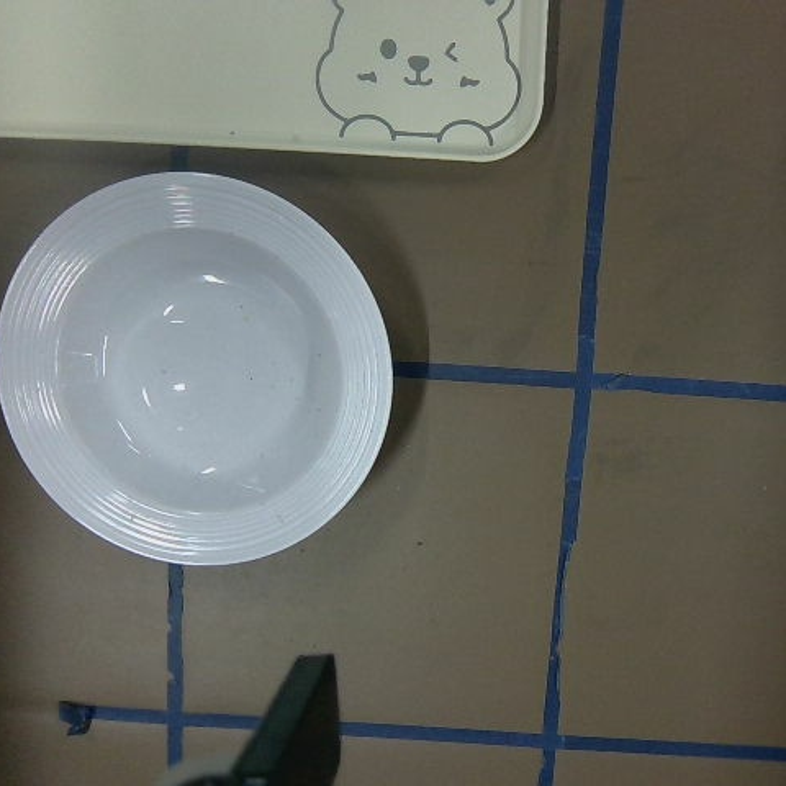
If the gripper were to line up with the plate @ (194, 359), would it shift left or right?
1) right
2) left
2
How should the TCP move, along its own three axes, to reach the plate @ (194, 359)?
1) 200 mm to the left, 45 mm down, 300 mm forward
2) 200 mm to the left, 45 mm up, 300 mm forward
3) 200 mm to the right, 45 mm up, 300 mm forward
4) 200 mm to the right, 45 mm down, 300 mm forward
2
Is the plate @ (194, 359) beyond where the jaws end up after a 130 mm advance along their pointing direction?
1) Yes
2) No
1
